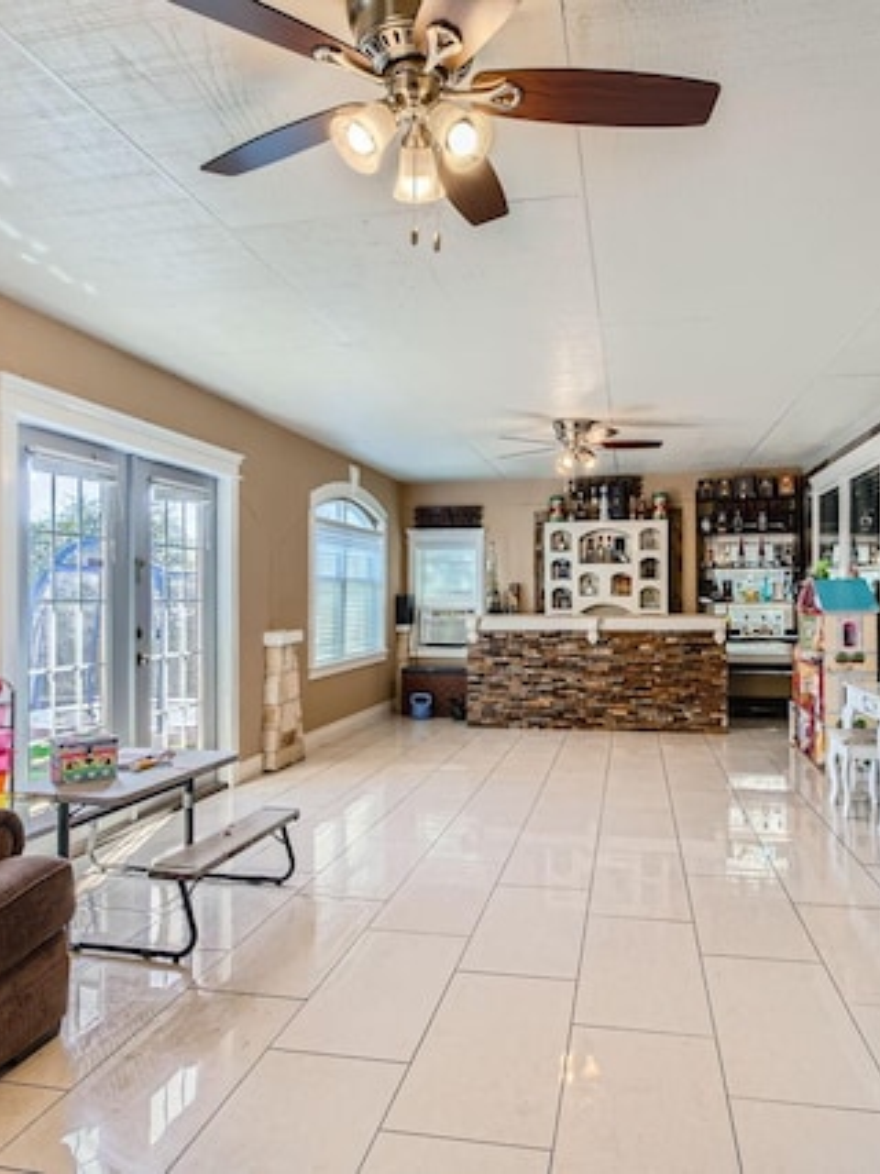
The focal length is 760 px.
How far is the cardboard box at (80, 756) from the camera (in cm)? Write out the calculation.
Edges: (49, 759), (118, 759)
True size: about 26.4 cm
Apparent size = 118 - 49 = 69 px
Distance = focal length * true size / apparent size = 760 * 26.4 / 69 = 290.8 cm
